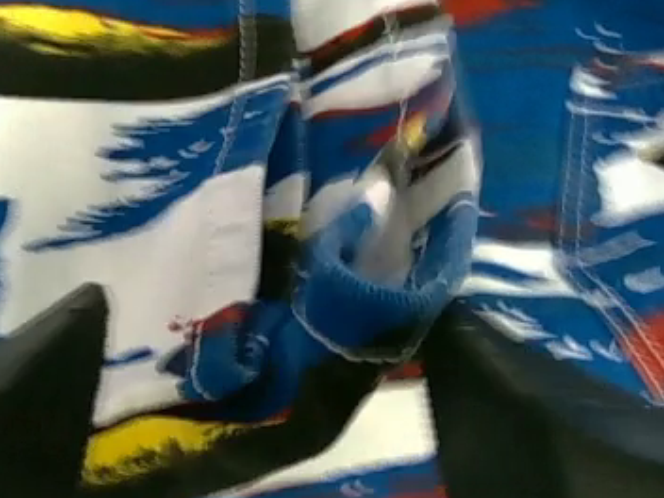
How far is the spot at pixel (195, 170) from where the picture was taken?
Approximately 19.2 centimeters.
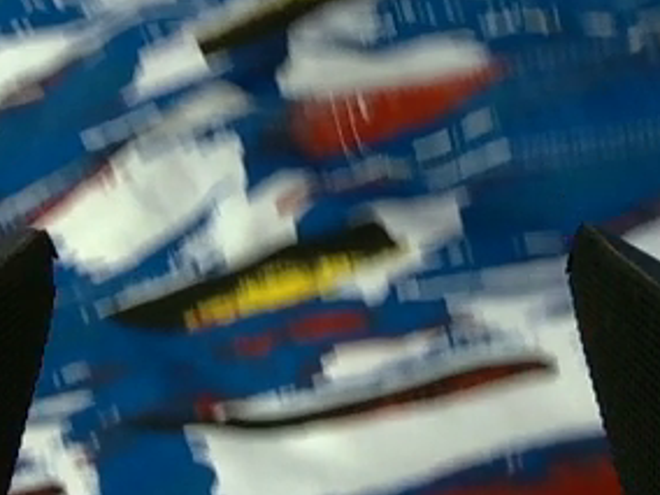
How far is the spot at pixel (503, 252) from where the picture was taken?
Approximately 33.5 centimeters.
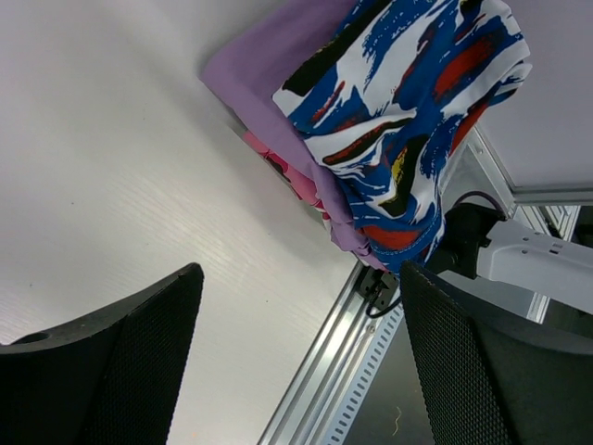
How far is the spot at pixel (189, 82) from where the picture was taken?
Approximately 37.2 centimeters.
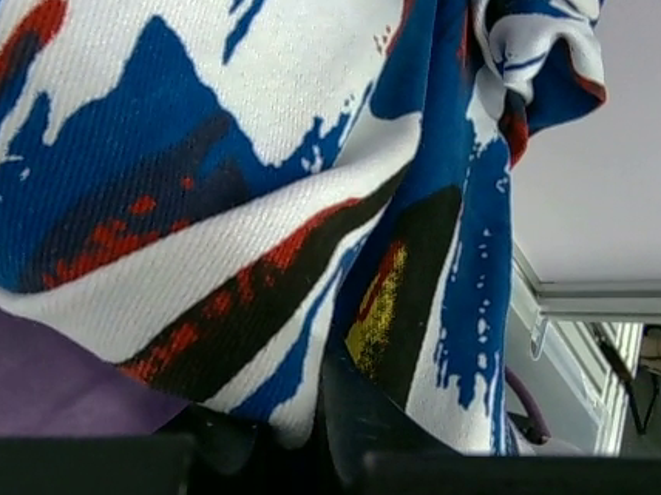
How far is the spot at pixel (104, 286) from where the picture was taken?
Approximately 8.5 centimeters.
